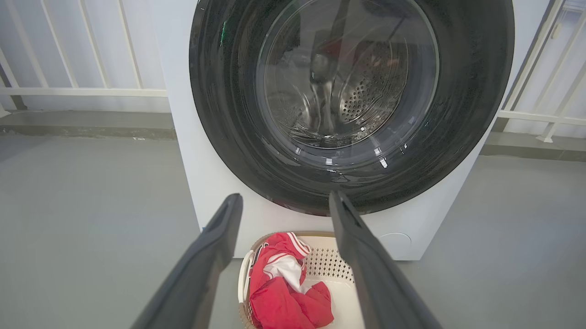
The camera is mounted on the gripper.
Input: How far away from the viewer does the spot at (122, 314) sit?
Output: It's about 18 inches away.
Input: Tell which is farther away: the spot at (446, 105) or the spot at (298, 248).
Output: I think the spot at (298, 248).
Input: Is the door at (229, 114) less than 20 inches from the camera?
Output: yes
